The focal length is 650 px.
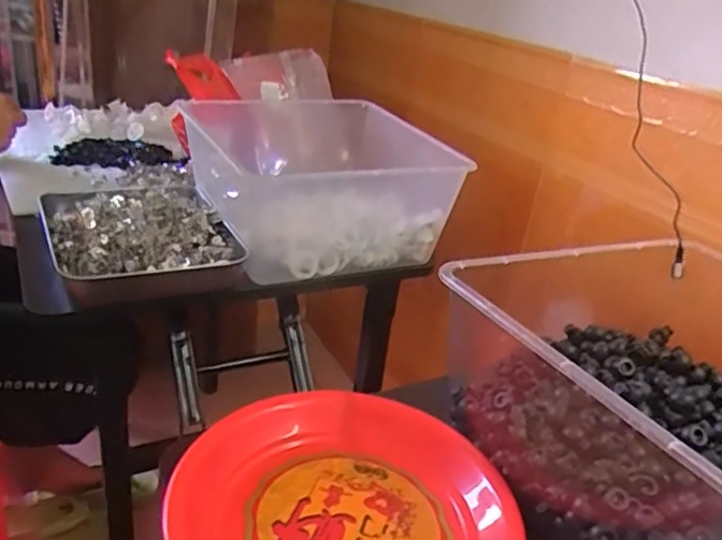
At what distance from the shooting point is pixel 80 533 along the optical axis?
1193mm

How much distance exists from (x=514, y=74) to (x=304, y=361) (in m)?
0.752

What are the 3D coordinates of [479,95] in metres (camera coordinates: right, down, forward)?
(0.248, -0.365, 1.351)

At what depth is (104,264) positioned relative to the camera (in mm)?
652

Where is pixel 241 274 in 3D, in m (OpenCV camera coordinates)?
(-0.129, 0.005, 0.698)

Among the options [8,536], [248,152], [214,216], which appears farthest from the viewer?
[8,536]

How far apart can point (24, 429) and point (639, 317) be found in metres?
0.838

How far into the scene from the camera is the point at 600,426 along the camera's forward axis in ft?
1.503

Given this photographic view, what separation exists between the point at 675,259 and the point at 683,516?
28.4cm

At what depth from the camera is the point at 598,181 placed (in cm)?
114.1

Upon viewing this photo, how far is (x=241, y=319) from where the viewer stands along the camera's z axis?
42.37 inches

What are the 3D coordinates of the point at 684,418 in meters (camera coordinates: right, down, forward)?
(0.232, 0.106, 0.465)

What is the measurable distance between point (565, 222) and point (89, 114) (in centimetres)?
85.3

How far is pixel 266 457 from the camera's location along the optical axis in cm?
48.3

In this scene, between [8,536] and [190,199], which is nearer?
[190,199]

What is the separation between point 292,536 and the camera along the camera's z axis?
0.420 meters

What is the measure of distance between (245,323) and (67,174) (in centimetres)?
36.5

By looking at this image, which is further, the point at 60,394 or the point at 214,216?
the point at 60,394

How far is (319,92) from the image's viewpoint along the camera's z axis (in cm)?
111.2

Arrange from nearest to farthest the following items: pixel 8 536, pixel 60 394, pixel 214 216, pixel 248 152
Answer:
pixel 214 216 < pixel 60 394 < pixel 248 152 < pixel 8 536

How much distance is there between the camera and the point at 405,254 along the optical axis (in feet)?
2.682

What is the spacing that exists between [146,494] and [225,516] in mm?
1002

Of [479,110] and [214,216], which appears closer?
[214,216]
